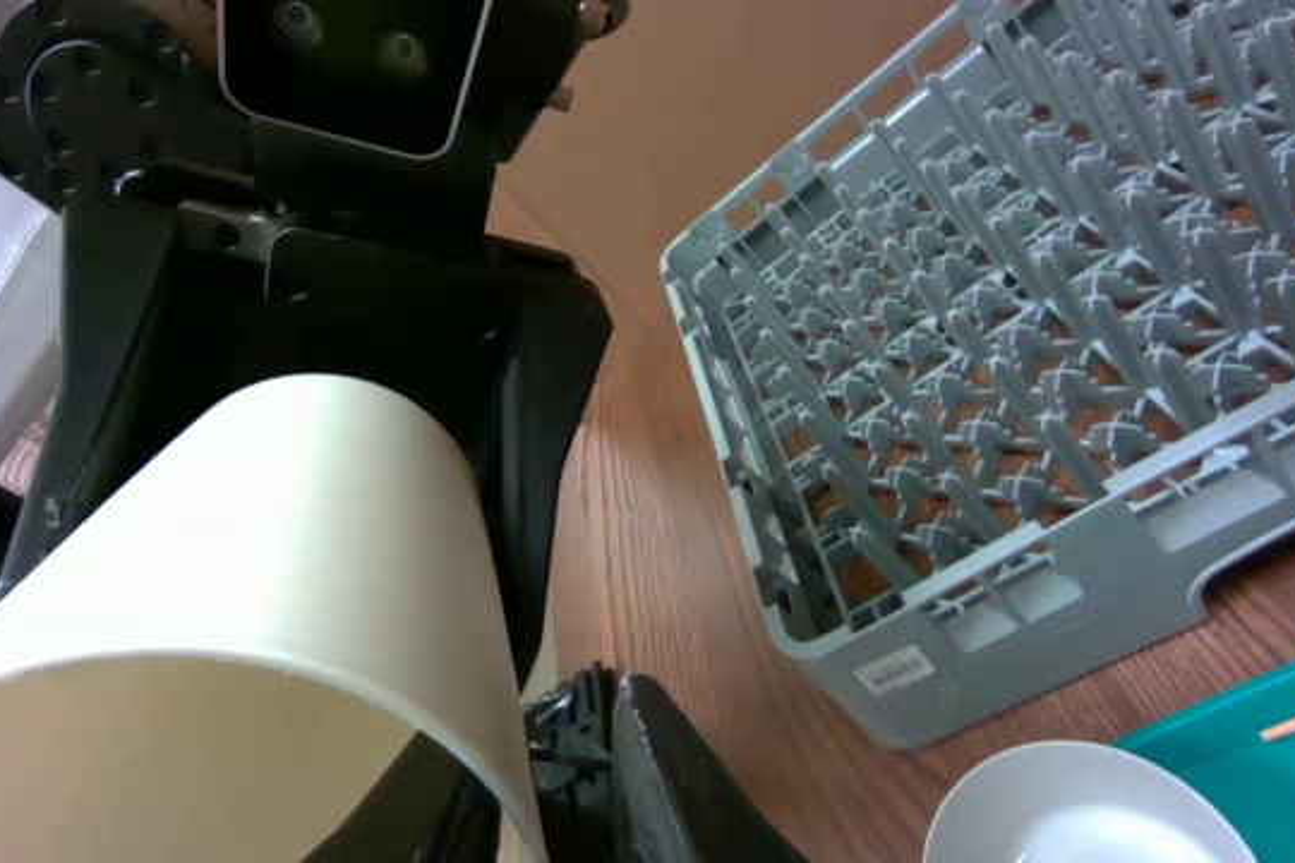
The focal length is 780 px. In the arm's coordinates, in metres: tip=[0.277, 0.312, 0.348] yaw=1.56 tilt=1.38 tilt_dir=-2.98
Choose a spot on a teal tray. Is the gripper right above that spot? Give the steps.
Teal tray: pixel (1262, 780)
Spot straight below the gripper: (552, 713)
Error right in the image ≈ 0.069 m
Error up in the image ≈ 0.103 m, ignoring height (the point only appears below the landing spot because of the viewpoint)
Image right, in the arm's axes = (cos(yaw), sin(yaw)) = (cos(1.56), sin(1.56)) = (0.011, 1.000)
Image up, in the arm's axes = (-sin(yaw), cos(yaw)) = (-1.000, 0.011)
Move = error right × image right + error up × image up = 0.069 × (0.011, 1.000) + 0.103 × (-1.000, 0.011) = (-0.102, 0.070) m
New position = tip + move = (0.277, 0.312) + (-0.102, 0.070) = (0.175, 0.382) m
Length of the move = √((-0.102)² + 0.070²) = 0.124 m
Lined up (within 0.02 m)? 0.124 ≥ 0.02, so no
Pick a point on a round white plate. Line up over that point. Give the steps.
Round white plate: pixel (1065, 801)
Spot straight below the gripper: (552, 713)
Error right in the image ≈ 0.001 m
Error up in the image ≈ 0.108 m, ignoring height (the point only appears below the landing spot because of the viewpoint)
Image right, in the arm's axes = (cos(yaw), sin(yaw)) = (cos(1.56), sin(1.56)) = (0.011, 1.000)
Image up, in the arm's axes = (-sin(yaw), cos(yaw)) = (-1.000, 0.011)
Move = error right × image right + error up × image up = 0.001 × (0.011, 1.000) + 0.108 × (-1.000, 0.011) = (-0.108, 0.002) m
New position = tip + move = (0.277, 0.312) + (-0.108, 0.002) = (0.169, 0.314) m
Length of the move = √((-0.108)² + 0.002²) = 0.108 m
Already lined up (within 0.02 m)? 0.108 ≥ 0.02, so no
